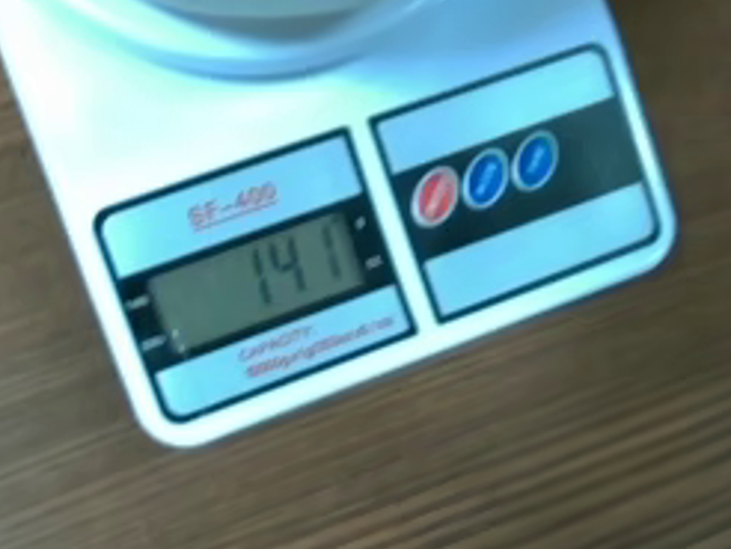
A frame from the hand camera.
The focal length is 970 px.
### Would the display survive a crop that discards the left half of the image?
No

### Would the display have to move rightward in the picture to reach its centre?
Yes

